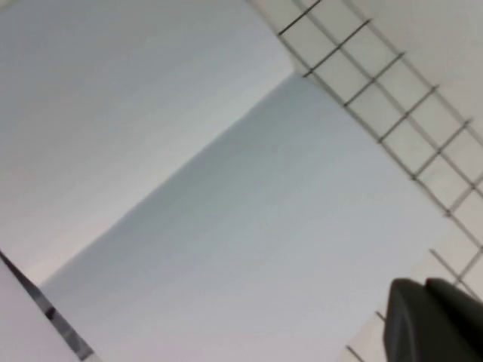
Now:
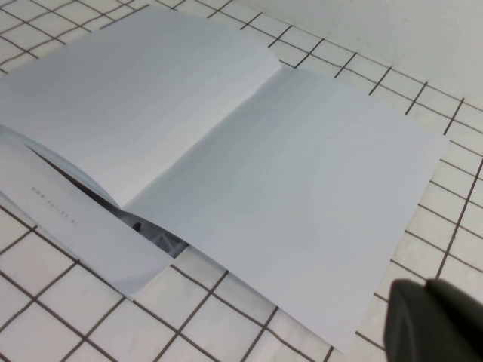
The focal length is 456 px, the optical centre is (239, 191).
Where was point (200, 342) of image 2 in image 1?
out of view
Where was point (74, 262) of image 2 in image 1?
out of view
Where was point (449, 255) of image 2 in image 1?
out of view
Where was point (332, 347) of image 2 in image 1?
out of view
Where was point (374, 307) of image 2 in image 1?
out of view
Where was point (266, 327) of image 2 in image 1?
out of view
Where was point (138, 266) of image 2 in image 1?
out of view
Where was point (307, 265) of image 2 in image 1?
out of view
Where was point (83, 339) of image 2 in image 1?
out of view
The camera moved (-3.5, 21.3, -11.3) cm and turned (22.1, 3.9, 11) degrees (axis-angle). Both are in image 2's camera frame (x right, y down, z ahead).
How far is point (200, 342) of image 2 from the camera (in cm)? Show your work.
In image 1: out of view, so can't triangulate
Estimated depth ≈ 32.8 cm
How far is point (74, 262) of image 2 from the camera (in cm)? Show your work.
In image 1: out of view, so can't triangulate
Estimated depth ≈ 35.5 cm
